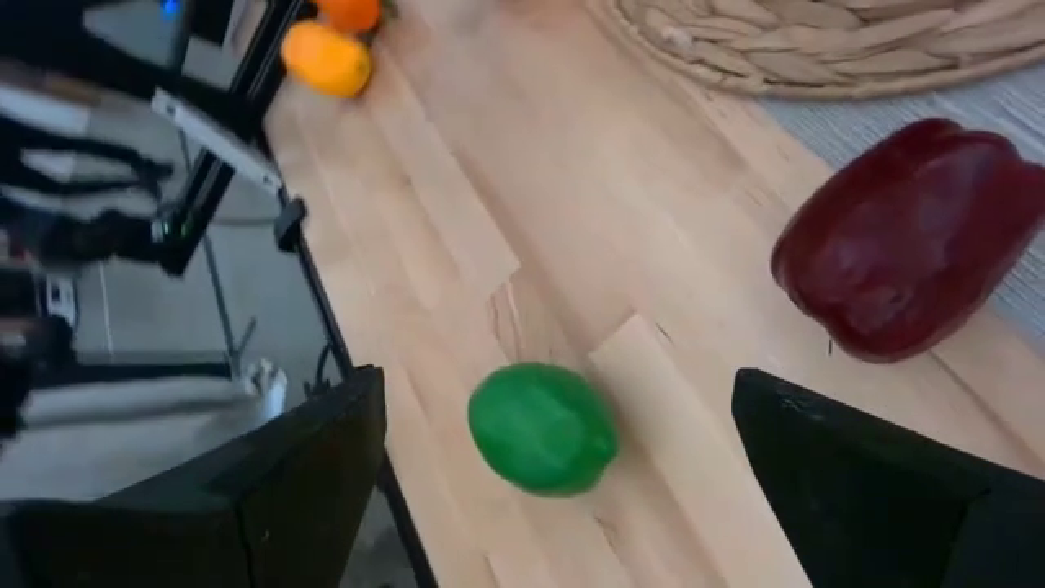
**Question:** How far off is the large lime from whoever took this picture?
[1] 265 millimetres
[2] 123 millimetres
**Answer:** [1] 265 millimetres

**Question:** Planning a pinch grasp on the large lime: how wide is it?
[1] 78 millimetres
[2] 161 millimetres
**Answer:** [1] 78 millimetres

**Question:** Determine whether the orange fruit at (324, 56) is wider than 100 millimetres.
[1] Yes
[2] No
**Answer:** [2] No

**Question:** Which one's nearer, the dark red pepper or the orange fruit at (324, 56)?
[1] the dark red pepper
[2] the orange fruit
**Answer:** [1] the dark red pepper

